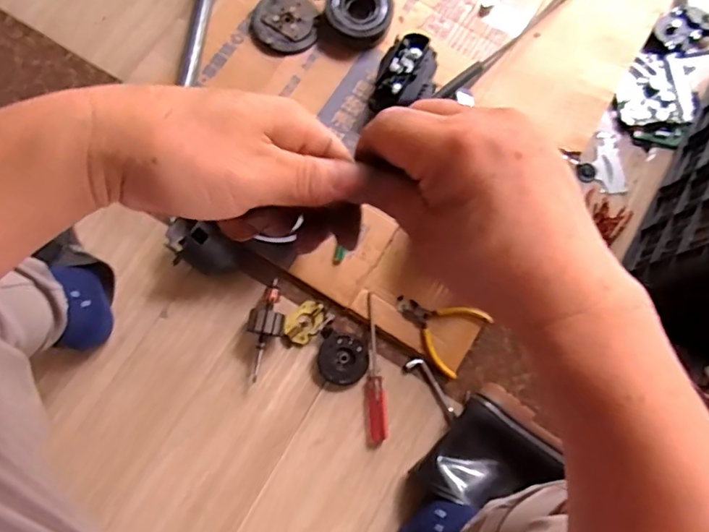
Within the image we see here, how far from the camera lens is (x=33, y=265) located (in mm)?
505

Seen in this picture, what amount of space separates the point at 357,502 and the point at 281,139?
597 millimetres

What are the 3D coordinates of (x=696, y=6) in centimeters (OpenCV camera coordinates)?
(57.2, -43.4, 88.4)

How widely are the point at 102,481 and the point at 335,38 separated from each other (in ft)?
2.364

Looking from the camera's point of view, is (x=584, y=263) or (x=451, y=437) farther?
(x=451, y=437)

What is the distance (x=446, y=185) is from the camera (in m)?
0.208

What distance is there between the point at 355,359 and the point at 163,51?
568mm

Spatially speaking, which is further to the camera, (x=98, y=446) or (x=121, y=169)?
(x=98, y=446)

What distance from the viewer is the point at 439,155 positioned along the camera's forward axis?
0.675 ft

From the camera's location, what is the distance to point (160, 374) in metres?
0.721

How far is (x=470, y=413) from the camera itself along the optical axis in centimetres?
70.2

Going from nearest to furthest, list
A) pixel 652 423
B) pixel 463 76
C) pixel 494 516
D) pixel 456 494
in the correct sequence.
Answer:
pixel 652 423 → pixel 494 516 → pixel 456 494 → pixel 463 76

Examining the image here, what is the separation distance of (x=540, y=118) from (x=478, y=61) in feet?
0.440

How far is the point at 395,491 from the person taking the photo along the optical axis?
0.707 metres

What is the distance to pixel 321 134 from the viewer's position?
0.817 feet

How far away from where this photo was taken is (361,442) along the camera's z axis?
0.713 m

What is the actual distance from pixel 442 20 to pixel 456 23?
0.023 m

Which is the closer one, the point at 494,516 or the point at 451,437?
the point at 494,516

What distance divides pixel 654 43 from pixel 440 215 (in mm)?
864

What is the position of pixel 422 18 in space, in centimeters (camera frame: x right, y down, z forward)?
(11.0, -40.4, 86.1)

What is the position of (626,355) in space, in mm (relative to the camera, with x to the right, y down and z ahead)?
(106, 35, 206)

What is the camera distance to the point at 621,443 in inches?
8.04

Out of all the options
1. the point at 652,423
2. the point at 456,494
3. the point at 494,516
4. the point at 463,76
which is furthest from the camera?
the point at 463,76
